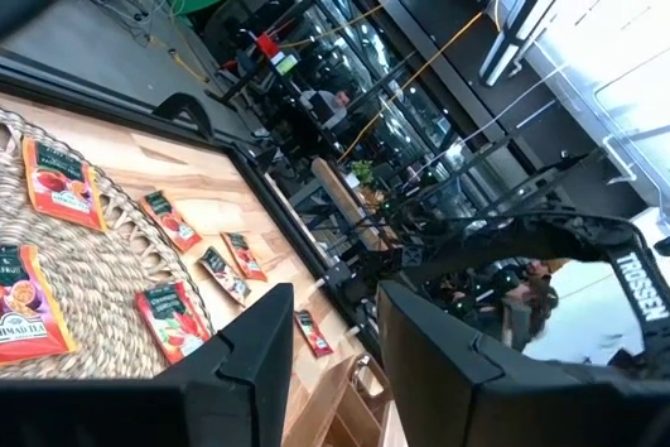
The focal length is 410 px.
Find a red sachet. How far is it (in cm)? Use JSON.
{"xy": [236, 241], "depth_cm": 57.1}
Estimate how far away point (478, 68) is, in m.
3.51
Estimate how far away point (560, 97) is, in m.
3.42
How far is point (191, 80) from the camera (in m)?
4.01
